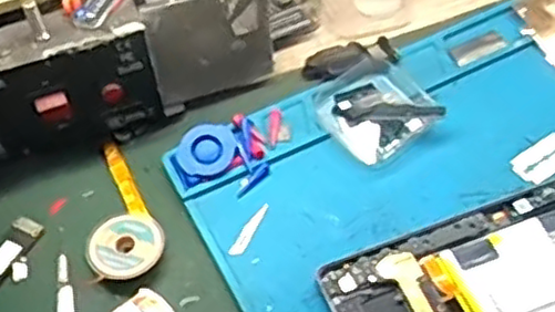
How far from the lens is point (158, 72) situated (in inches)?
19.39

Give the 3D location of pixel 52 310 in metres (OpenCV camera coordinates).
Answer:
(-0.130, 0.089, 0.437)

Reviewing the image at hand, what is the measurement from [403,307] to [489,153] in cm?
12.0

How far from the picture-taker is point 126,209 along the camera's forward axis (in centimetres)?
47.8

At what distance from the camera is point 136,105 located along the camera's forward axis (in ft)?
1.630

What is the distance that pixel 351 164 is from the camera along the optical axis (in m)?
0.484

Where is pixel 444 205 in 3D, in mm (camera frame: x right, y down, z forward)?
(98, 29, 456)

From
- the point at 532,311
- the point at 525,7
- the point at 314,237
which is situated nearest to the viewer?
the point at 532,311

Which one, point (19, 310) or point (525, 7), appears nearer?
point (19, 310)

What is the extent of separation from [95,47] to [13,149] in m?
0.089

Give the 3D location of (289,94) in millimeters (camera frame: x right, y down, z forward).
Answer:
(8, -41, 526)

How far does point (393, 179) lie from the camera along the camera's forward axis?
0.473m

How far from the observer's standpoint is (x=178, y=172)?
0.484m

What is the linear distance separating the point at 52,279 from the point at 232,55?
187 mm

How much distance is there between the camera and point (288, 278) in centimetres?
43.7

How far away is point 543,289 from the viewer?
41.6 cm

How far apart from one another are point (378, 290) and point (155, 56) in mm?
198

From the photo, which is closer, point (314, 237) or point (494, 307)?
point (494, 307)

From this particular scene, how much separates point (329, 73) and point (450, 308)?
0.190 metres

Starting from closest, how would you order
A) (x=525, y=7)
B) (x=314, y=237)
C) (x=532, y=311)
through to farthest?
(x=532, y=311) → (x=314, y=237) → (x=525, y=7)

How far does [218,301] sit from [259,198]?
0.073 m

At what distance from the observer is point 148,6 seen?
1.524ft
